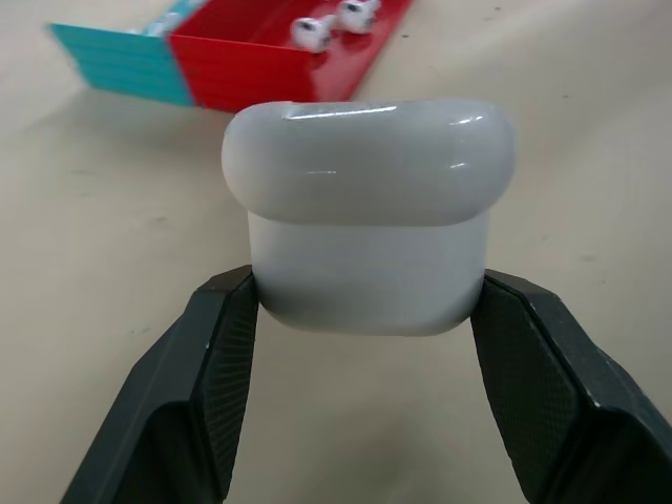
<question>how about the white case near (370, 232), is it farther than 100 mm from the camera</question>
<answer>No</answer>
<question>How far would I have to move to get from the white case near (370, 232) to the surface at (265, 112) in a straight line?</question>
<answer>29 mm</answer>
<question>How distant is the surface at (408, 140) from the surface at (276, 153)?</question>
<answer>23 mm</answer>
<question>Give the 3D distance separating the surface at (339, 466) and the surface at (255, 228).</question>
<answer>54 mm</answer>
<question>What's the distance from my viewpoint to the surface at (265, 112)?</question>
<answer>75 mm</answer>
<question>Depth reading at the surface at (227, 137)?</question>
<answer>78 mm</answer>
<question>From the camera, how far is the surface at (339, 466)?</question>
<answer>88 mm</answer>
